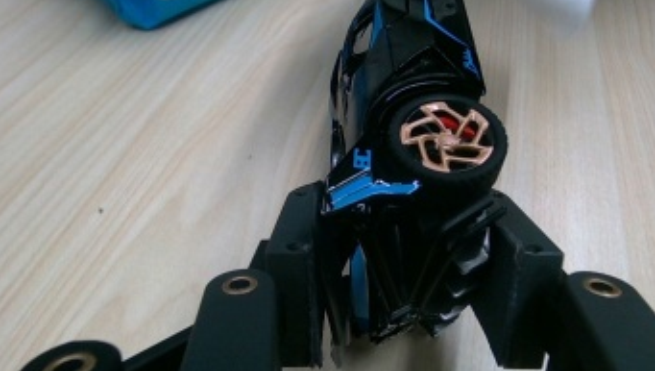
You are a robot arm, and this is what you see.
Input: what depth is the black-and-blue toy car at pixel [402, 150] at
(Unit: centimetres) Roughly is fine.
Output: 7
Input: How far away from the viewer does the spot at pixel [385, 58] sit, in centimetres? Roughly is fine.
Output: 10
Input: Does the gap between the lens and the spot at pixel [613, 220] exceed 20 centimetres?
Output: no
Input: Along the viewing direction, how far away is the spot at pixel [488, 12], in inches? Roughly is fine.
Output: 8
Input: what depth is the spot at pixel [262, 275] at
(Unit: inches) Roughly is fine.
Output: 3
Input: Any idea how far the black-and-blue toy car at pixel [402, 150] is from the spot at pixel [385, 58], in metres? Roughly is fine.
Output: 0.03
